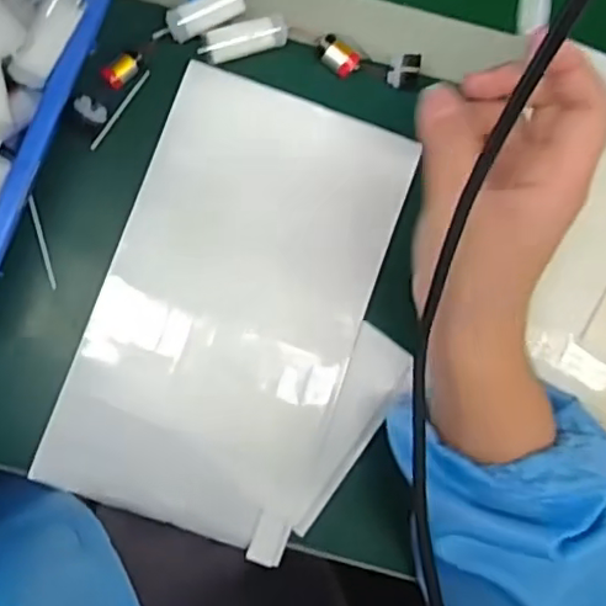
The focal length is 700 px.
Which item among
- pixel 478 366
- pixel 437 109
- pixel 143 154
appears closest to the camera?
pixel 437 109

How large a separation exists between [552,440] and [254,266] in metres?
0.176

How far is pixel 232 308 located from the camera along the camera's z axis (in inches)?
16.30

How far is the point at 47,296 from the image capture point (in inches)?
15.81

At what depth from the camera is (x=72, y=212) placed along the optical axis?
15.87 inches

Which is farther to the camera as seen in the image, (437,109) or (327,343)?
(327,343)

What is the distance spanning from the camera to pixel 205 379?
0.412 metres

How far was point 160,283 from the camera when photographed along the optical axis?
16.07 inches

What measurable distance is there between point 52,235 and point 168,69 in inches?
4.86

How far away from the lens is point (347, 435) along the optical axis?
0.428 meters

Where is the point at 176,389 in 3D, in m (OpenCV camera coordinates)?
(-0.075, 0.049, 0.410)

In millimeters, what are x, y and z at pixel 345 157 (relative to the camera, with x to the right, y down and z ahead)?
(24, -88, 416)

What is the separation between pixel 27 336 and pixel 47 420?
5.0cm

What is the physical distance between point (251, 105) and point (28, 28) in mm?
137

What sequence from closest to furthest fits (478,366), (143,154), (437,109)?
(437,109) < (478,366) < (143,154)

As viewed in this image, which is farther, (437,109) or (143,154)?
(143,154)

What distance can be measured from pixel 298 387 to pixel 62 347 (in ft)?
0.459

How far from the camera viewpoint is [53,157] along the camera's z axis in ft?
1.314

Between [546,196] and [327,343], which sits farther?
[327,343]

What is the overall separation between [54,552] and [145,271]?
158 millimetres

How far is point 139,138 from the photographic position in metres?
0.403

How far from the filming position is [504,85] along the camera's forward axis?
34.3 centimetres

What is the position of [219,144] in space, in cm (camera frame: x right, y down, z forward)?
(-5.0, -9.5, 40.6)
